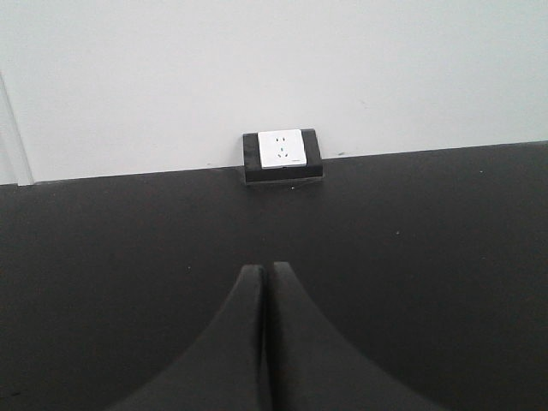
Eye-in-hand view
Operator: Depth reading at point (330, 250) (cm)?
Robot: 57.0cm.
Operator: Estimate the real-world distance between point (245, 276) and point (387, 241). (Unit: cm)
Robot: 50.3cm.
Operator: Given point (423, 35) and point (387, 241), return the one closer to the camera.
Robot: Point (387, 241).
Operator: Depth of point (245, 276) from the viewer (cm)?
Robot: 11.2cm.
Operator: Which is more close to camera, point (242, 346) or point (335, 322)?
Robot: Point (242, 346).
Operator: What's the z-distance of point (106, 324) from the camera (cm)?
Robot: 46.7cm.
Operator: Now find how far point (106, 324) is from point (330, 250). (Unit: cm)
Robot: 28.9cm.
